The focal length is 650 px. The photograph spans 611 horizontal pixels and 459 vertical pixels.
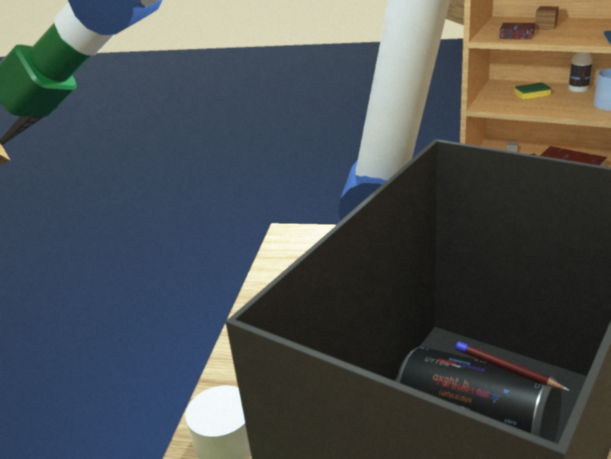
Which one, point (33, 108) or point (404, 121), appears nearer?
point (404, 121)

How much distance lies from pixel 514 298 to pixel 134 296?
6.107ft

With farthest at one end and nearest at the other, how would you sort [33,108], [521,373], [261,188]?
[261,188] > [33,108] > [521,373]

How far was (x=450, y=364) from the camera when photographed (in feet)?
1.773

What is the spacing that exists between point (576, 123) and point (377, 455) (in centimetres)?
161.1

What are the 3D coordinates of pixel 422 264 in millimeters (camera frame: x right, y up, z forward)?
(114, -34, 634)

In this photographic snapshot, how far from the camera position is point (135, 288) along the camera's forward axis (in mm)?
2341

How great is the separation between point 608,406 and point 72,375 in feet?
5.938

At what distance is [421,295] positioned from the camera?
25.64 inches

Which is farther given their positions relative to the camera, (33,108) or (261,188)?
(261,188)

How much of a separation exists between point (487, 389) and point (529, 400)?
0.108ft

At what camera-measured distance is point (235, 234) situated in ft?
8.545

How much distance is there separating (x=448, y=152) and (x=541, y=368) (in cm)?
23.4

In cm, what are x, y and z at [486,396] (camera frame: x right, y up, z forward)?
(14.2, -13.1, 50.8)

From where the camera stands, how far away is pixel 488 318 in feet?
2.157

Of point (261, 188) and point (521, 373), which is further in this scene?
point (261, 188)

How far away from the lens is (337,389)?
0.362 meters

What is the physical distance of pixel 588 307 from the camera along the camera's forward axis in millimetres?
587

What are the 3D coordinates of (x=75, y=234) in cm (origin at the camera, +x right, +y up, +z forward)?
(-96.7, -2.1, 272.5)

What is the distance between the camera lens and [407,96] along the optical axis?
61.0cm

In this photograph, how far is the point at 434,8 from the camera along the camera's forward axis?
1.859 ft

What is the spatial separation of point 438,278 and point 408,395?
1.153ft

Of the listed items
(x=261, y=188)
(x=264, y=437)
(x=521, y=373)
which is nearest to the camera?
(x=264, y=437)
